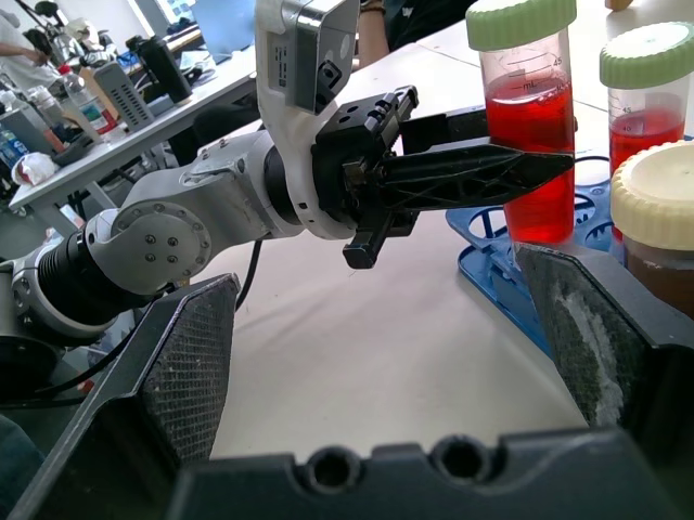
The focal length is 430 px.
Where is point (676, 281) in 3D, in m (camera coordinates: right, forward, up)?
(0.094, 0.118, -0.006)

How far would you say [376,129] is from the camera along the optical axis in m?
0.182

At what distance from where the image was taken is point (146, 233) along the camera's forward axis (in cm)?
23.0

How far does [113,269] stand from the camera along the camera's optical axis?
9.51 inches

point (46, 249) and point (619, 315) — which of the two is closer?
point (619, 315)

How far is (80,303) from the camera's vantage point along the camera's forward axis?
0.816 feet

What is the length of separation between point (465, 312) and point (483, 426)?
7.4 centimetres

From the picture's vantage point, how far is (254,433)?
0.808ft

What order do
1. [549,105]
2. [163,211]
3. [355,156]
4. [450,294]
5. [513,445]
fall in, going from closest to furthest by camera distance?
1. [513,445]
2. [549,105]
3. [355,156]
4. [163,211]
5. [450,294]

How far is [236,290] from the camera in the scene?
0.101m

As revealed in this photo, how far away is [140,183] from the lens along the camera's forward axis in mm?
243

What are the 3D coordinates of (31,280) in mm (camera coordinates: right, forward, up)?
(-177, 241, -12)

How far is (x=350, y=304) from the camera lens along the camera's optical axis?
0.987 feet

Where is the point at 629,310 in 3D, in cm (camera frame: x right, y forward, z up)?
(4.4, 6.4, -0.8)

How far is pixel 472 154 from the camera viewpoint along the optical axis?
16.2cm

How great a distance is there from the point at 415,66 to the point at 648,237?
2.096 feet

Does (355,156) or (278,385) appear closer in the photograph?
(355,156)

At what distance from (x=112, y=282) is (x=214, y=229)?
71 millimetres

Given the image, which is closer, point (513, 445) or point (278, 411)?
point (513, 445)

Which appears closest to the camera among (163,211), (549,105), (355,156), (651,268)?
(651,268)

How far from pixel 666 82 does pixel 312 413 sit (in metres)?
0.226

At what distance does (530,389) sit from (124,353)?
200 millimetres
